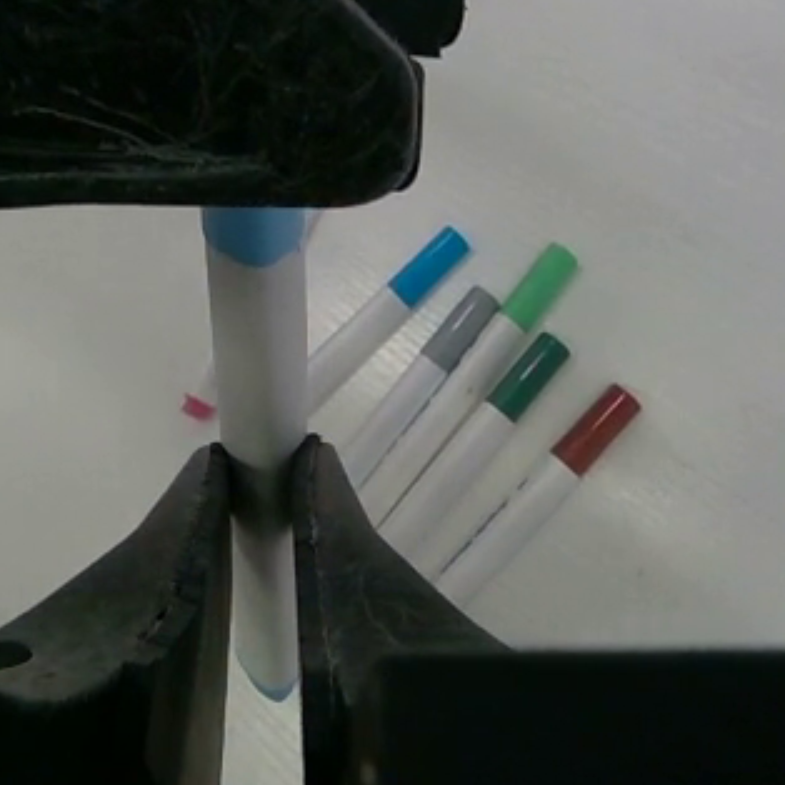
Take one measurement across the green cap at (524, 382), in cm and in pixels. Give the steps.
True span ≈ 2.9 cm
Opposite edges: (501, 410), (558, 341)
Span in pixels = sqrt((558 - 501)^2 + (410 - 341)^2) = 89 px
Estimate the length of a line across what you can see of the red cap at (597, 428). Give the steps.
True span ≈ 3.0 cm
Opposite edges: (564, 464), (629, 395)
Span in pixels = sqrt((629 - 564)^2 + (464 - 395)^2) = 95 px
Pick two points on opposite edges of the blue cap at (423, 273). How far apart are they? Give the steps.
True span ≈ 3.0 cm
Opposite edges: (400, 297), (461, 235)
Span in pixels = sqrt((461 - 400)^2 + (297 - 235)^2) = 87 px
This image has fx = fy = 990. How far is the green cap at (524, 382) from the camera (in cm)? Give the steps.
Distance from the camera = focal length * true span / span in pixels = 990 * 2.9 / 89 = 32.3 cm
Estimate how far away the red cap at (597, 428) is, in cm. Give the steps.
Distance from the camera = focal length * true span / span in pixels = 990 * 3.0 / 95 = 31.3 cm
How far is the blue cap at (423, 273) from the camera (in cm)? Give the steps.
Distance from the camera = focal length * true span / span in pixels = 990 * 3.0 / 87 = 34.1 cm
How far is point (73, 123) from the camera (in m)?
0.084
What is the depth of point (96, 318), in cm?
39.5
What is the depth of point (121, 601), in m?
0.087
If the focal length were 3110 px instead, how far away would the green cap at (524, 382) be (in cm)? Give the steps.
Distance from the camera = focal length * true span / span in pixels = 3110 * 2.9 / 89 = 101.3 cm
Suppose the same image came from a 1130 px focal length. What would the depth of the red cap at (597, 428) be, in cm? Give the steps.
Distance from the camera = focal length * true span / span in pixels = 1130 * 3.0 / 95 = 35.7 cm
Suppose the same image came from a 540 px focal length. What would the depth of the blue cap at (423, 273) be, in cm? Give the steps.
Distance from the camera = focal length * true span / span in pixels = 540 * 3.0 / 87 = 18.6 cm
